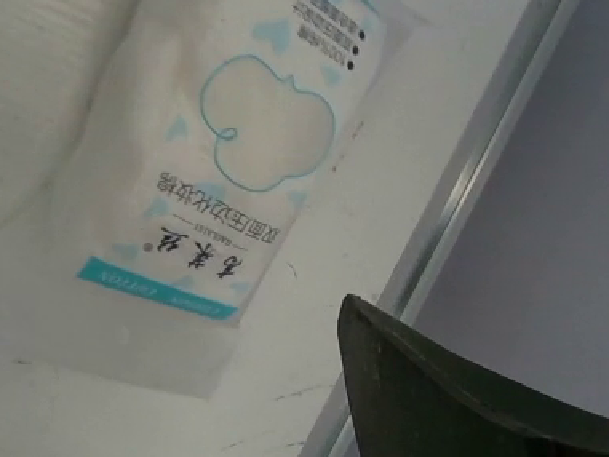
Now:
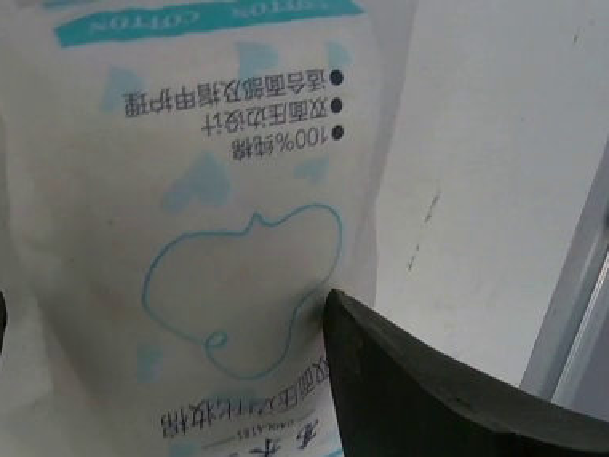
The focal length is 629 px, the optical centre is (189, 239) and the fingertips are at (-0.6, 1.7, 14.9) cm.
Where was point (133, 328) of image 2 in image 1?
[185, 97]
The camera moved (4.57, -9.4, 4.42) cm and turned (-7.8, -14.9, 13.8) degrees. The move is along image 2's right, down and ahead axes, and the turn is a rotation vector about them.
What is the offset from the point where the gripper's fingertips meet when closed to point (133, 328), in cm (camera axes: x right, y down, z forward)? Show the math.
In image 1: (185, 97)
Lens distortion: small
Without the rotation = (185, 97) rotated by (7.8, 14.9, -13.8) degrees = (306, -16)
Shift in y = -16 - 328 = -344 px
Pixels from centre = -16 - 239 = -255 px
Depth = (focal length * move down - pixels from centre * move ahead) / shift = (629 * (-9.4) - (-255) * 4.42) / (-344) = (-5912.6 - (-1127.1)) / (-344) = -4785.5 / (-344) = 13.9 cm
Right of the camera = (x - centre x) * depth / focal length = (133 - 189) * 13.9 / 629 = -1.2 cm
Down from the camera = (y - centre y) * depth / focal length = (328 - 239) * 13.9 / 629 = 2.0 cm
From the fingertips = (right, down, depth) - fingertips = (-1.2, 2.0, 13.9) - (-0.6, 1.7, 14.9) = (-0.6, 0.3, -1.0) cm
Between the fingers? yes
